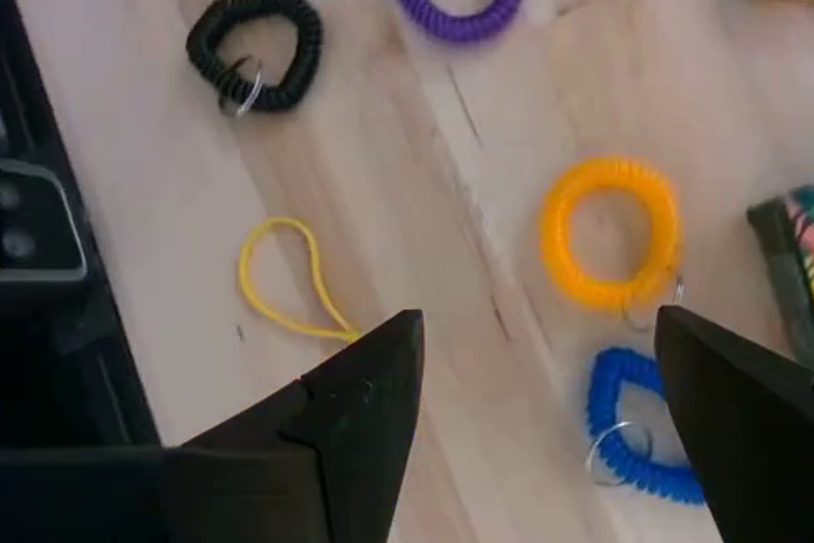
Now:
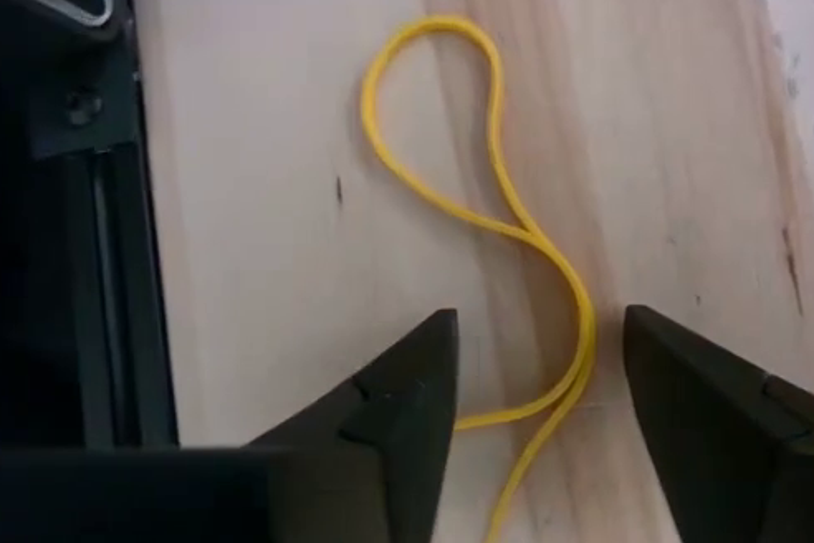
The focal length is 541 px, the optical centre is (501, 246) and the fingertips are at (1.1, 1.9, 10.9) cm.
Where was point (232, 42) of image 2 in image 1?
[160, 258]
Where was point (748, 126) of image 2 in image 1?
[460, 239]
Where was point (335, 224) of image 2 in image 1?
[240, 350]
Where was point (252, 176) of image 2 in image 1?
[187, 333]
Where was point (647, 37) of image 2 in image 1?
[394, 200]
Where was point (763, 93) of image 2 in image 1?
[464, 217]
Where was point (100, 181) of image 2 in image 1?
[100, 356]
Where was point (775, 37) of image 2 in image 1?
[465, 184]
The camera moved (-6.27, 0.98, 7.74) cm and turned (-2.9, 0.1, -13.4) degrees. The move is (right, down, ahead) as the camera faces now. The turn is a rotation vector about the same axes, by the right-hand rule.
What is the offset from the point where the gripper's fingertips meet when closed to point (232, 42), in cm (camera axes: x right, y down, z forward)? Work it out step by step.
Match in image 1: (160, 258)
Lens distortion: small
Corrected for the turn = (160, 258) rotated by (2.9, -0.1, 13.4) degrees = (167, 151)
Disparity in y = 151 - 42 = 109 px
Pixels from centre = 151 - 246 = -95 px
Depth = (focal length * move down - pixels from centre * move ahead) / disparity = (541 * 0.98 - (-95) * 7.74) / 109 = (530.18 - (-735.3)) / 109 = 1265.48 / 109 = 11.6 cm
Right of the camera = (x - centre x) * depth / focal length = (232 - 501) * 11.6 / 541 = -5.8 cm
Down from the camera = (y - centre y) * depth / focal length = (42 - 246) * 11.6 / 541 = -4.4 cm
From the fingertips = (right, down, depth) - fingertips = (-5.8, -4.4, 11.6) - (1.1, 1.9, 10.9) = (-6.9, -6.3, 0.7) cm
Between the fingers? no
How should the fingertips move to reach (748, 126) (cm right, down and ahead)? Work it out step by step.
Match in image 1: (460, 239)
Lens distortion: small
Corrected for the turn = (460, 239) rotated by (2.9, -0.1, 13.4) degrees = (465, 202)
Disparity in x = 465 - 748 = -283 px
Pixels from centre = 465 - 501 = -36 px
Depth = (focal length * move right - pixels from centre * move ahead) / disparity = (541 * (-6.27) - (-36) * 7.74) / (-283) = (-3392.07 - (-278.64)) / (-283) = -3113.43 / (-283) = 11.0 cm
Right of the camera = (x - centre x) * depth / focal length = (748 - 501) * 11.0 / 541 = 5.0 cm
Down from the camera = (y - centre y) * depth / focal length = (126 - 246) * 11.0 / 541 = -2.4 cm
From the fingertips = (right, down, depth) - fingertips = (5.0, -2.4, 11.0) - (1.1, 1.9, 10.9) = (3.9, -4.3, 0.1) cm
Between the fingers? no
